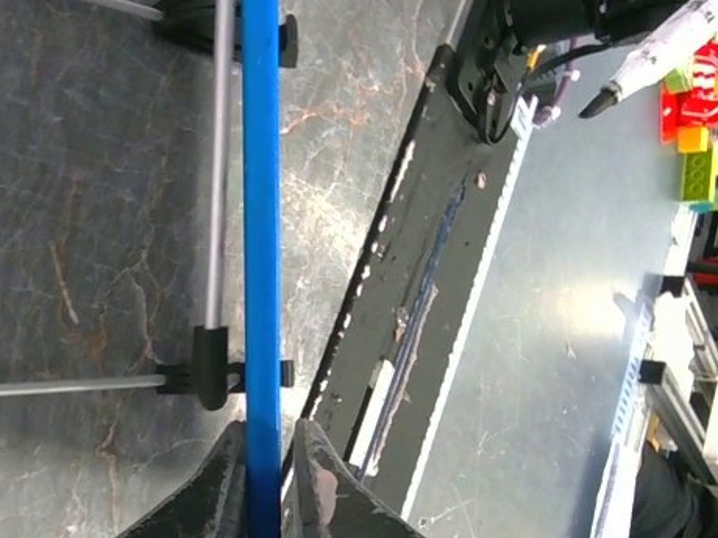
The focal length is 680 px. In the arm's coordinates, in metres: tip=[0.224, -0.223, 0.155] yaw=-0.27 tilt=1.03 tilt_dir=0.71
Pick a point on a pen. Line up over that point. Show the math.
Pen: pixel (657, 49)
Spot straight below the gripper: (7, 375)
Gap right in the picture ~ 0.045 m
Gap up in the picture ~ 0.078 m
Picture right, in the arm's axes = (cos(yaw), sin(yaw)) = (cos(-0.27), sin(-0.27)) = (0.964, -0.267)
Picture up, in the arm's axes = (-sin(yaw), cos(yaw)) = (0.267, 0.964)
Move = gap right * picture right + gap up * picture up = 0.045 * (0.964, -0.267) + 0.078 * (0.267, 0.964) = (0.064, 0.063) m
Goal = tip + move = (0.224, -0.223) + (0.064, 0.063) = (0.288, -0.160) m
Distance to move = sqrt(0.064**2 + 0.063**2) = 0.090 m
Lined up to begin with (within 0.02 m)? 0.090 >= 0.02, so no
